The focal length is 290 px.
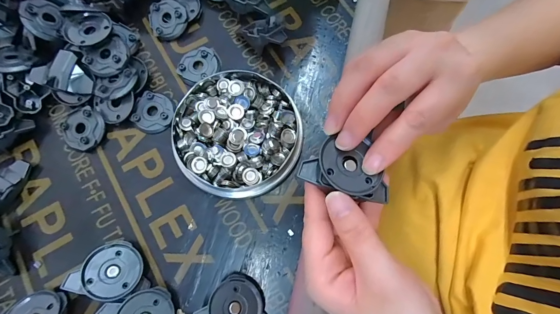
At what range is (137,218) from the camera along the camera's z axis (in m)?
0.261

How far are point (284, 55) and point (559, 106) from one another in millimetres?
251

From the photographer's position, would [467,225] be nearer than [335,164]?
No

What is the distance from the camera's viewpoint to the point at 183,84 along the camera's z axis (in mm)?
294

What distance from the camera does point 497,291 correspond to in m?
0.245

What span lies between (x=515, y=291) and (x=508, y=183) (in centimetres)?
9.3

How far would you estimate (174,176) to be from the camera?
27.1 cm

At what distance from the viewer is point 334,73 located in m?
0.295

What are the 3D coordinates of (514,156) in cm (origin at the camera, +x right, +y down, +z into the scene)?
(21.9, -0.1, 27.0)

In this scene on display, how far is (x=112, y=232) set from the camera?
0.845 feet

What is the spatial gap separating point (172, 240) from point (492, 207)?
297 mm

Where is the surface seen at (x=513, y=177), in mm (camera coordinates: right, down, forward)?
(212, 18, 262)

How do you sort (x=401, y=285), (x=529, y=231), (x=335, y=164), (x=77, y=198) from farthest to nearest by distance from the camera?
(x=77, y=198)
(x=529, y=231)
(x=335, y=164)
(x=401, y=285)

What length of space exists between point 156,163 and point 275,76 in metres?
0.145

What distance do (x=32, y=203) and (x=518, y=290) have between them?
0.423 meters

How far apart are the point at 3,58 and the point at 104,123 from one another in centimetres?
11.2

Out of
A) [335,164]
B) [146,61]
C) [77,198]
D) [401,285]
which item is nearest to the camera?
[401,285]

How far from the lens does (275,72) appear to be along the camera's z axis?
298 millimetres

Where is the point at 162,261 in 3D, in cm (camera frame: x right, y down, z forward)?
(-10.2, 9.1, 25.1)

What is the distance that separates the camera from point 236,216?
0.858ft

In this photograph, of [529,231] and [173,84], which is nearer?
[529,231]

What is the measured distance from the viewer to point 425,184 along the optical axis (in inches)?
12.44

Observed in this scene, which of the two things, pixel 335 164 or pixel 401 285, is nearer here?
pixel 401 285
